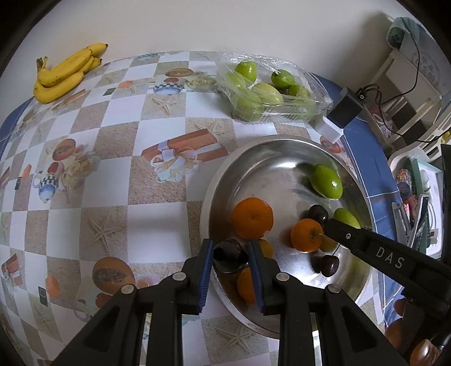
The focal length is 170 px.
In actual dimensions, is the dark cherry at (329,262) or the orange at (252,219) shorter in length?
The dark cherry.
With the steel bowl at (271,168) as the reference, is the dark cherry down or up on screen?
Down.
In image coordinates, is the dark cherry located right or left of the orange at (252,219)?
Right.
